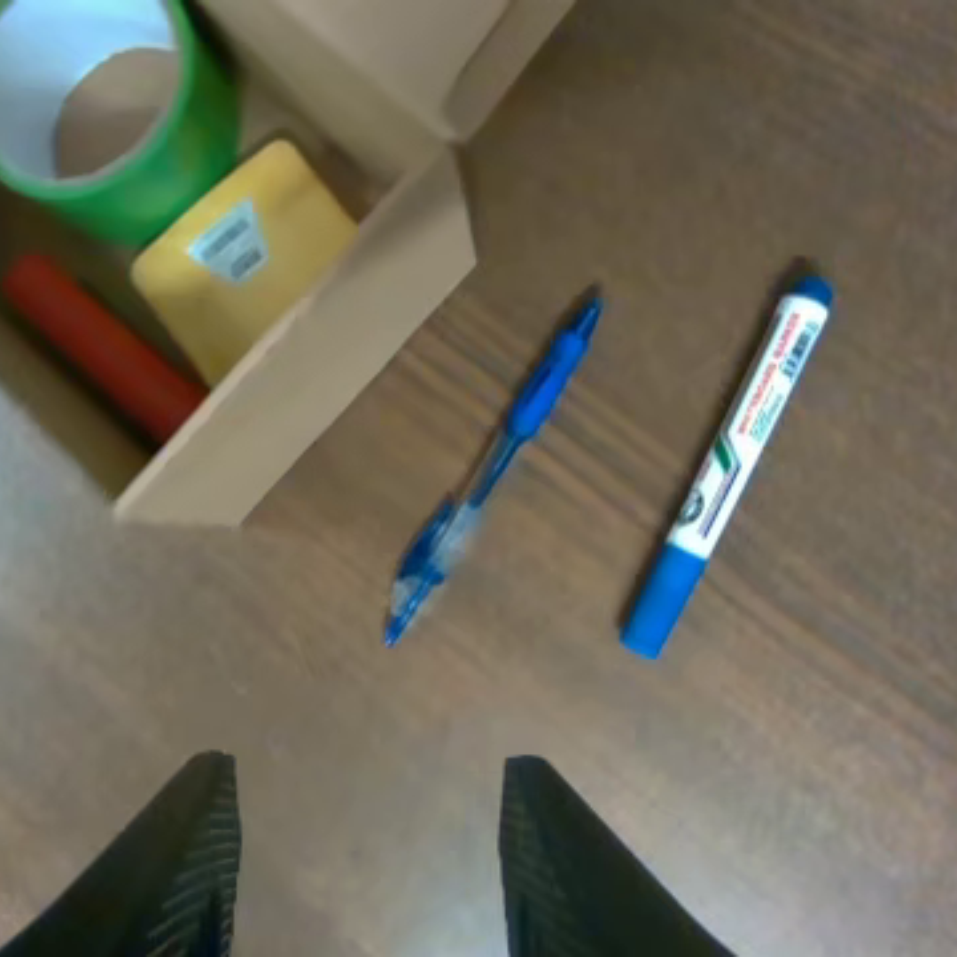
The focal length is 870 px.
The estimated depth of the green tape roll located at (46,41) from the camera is 33 centimeters.
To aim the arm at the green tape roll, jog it 13 centimeters left and 9 centimeters up.
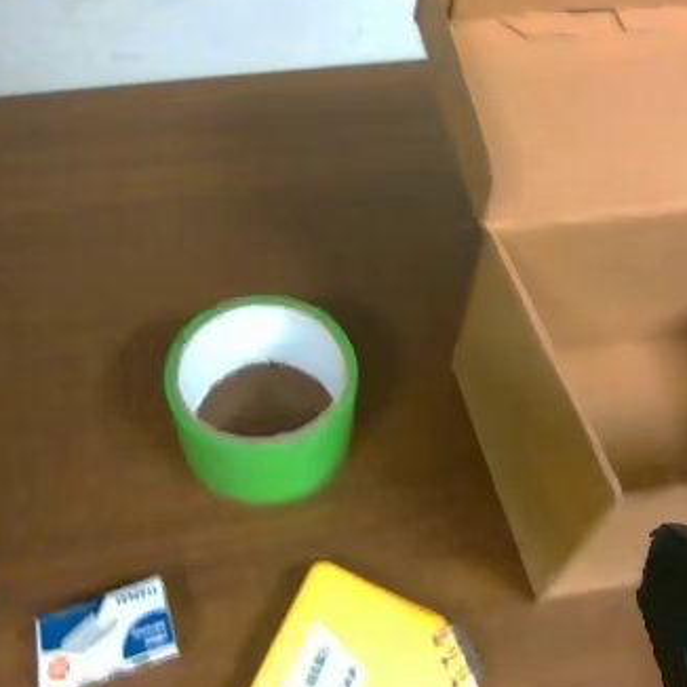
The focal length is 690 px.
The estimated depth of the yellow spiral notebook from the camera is 27 centimeters.
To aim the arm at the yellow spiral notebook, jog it 2 centimeters right and 17 centimeters down.
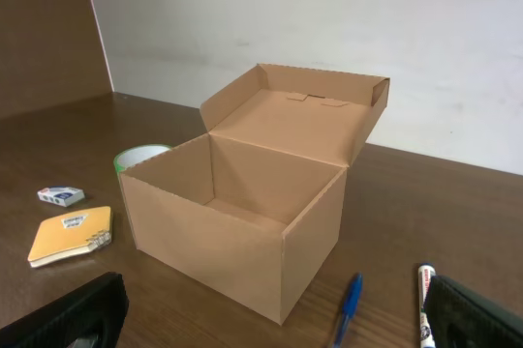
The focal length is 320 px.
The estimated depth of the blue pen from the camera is 29 centimeters.
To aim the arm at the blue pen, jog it 7 centimeters right and 16 centimeters down.
